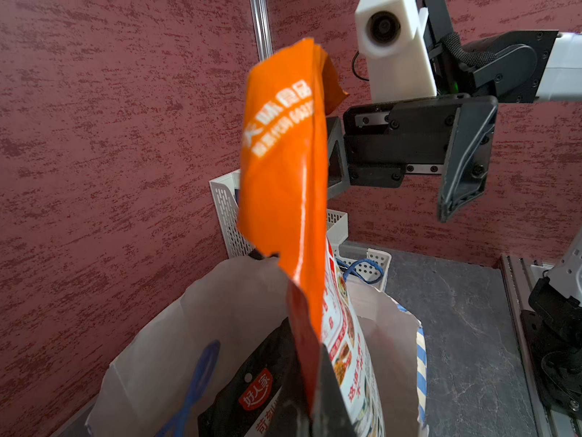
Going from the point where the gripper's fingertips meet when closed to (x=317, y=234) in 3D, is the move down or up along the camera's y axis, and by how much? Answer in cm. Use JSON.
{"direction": "up", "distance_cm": 4.6}

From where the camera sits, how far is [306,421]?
62 mm

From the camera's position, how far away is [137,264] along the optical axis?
0.57 metres

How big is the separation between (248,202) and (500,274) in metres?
0.79

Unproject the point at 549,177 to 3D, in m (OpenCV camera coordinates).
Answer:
(0.628, -0.094, 0.544)

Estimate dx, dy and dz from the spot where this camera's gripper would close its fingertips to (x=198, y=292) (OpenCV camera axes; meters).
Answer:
(-0.116, 0.032, 0.207)

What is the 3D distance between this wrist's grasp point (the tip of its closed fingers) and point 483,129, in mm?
161

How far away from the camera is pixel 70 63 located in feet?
1.42

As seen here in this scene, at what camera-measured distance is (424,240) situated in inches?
30.54

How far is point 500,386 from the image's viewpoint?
392 mm

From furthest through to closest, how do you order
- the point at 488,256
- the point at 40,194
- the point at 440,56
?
the point at 488,256 > the point at 40,194 > the point at 440,56

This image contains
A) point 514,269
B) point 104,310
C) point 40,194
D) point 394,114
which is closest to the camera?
point 394,114

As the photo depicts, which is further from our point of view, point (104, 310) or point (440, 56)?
point (104, 310)

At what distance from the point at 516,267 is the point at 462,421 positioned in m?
0.46

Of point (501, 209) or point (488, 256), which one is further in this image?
point (488, 256)

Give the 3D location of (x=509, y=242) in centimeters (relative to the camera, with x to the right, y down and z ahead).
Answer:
(61.6, 6.4, 64.2)

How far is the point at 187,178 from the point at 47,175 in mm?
251

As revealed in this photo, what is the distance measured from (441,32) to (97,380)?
0.78m

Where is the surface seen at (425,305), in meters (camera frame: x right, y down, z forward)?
(0.321, 0.193, 0.560)

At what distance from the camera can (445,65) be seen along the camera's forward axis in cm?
23.4

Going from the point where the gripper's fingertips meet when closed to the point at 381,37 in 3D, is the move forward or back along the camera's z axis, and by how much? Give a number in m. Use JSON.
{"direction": "forward", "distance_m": 0.065}

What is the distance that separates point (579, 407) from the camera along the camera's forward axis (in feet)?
1.12

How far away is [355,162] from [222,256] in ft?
2.03

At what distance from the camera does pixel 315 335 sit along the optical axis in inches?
2.52

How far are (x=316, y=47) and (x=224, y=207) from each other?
2.152 ft

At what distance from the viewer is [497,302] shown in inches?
21.05

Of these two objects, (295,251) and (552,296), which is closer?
(295,251)
